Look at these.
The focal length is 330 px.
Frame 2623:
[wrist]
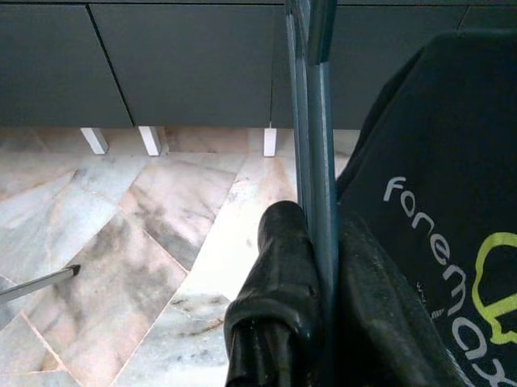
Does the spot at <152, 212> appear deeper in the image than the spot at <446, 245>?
Yes
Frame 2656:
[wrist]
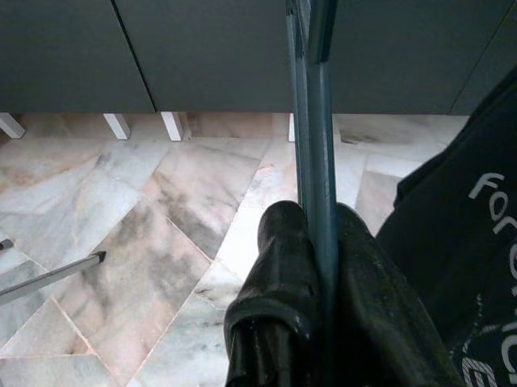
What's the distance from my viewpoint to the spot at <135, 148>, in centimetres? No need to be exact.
It's roughly 111 cm from the lens.
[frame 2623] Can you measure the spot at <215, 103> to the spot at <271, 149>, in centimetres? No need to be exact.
They're about 32 cm apart.
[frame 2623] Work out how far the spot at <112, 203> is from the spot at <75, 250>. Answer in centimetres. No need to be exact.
I get 18 cm.
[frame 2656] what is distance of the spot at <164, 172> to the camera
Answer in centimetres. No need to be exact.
Looks like 105 cm.
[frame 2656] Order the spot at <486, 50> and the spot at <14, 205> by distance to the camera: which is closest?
Closer: the spot at <486, 50>
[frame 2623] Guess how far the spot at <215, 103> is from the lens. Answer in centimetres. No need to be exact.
Roughly 83 cm from the viewpoint.
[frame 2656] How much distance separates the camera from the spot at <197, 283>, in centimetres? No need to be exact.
Looks like 84 cm.
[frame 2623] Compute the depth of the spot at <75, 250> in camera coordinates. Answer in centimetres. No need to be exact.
The spot at <75, 250> sits about 92 cm away.
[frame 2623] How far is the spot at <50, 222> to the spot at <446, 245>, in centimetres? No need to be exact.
Around 105 cm.
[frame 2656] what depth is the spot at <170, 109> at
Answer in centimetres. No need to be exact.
87 cm.
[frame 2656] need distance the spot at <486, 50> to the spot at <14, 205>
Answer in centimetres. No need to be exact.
It comes to 132 cm.
